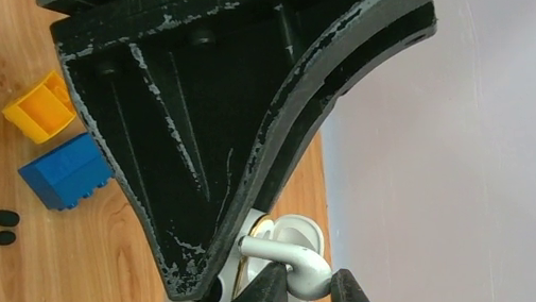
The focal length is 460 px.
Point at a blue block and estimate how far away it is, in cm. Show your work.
Location: (64, 177)
Endpoints: (52, 150), (82, 198)
Apparent span = sqrt((82 - 52)^2 + (198 - 150)^2) = 57 px
True span ≈ 4.2 cm
Distance from the camera = focal length * true span / apparent span = 460 * 4.2 / 57 = 33.9 cm
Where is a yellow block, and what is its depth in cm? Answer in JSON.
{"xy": [41, 113], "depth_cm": 33.3}
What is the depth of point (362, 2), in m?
0.101
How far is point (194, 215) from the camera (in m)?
0.138
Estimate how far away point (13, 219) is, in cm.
34.5
